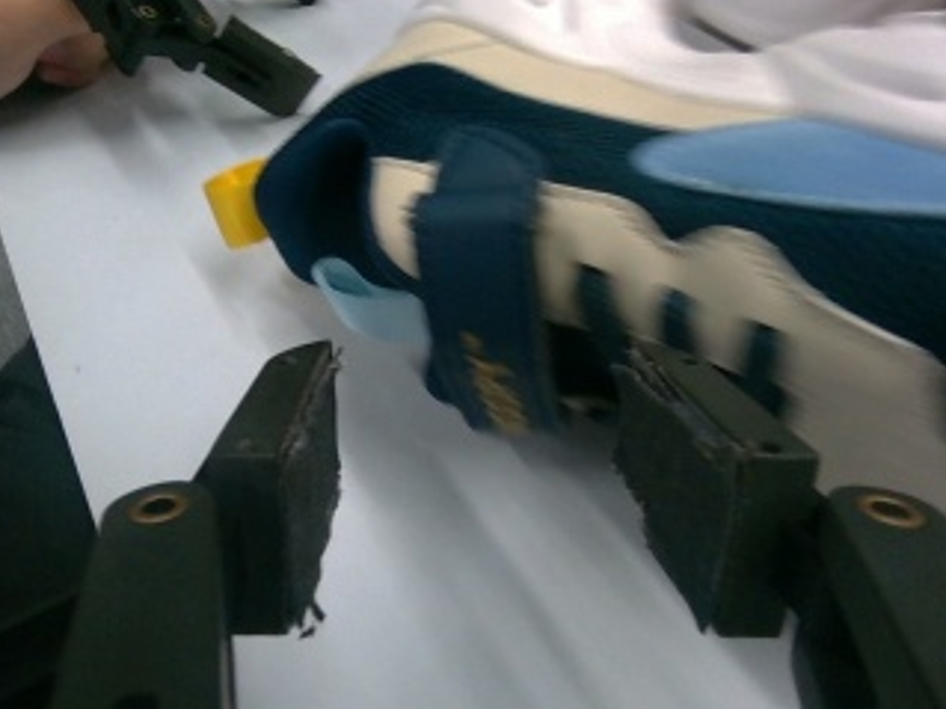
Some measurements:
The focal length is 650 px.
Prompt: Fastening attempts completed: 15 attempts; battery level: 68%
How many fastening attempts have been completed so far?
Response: 15 attempts have been completed.

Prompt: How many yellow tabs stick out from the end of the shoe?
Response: There is one yellow tab.

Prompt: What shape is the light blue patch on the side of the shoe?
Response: A long, pointed oval

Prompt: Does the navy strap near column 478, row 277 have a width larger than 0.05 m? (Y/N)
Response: N

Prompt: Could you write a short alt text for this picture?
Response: A navy and cream shoe lies on a white surface in front of a pair of dark gripper jaws.

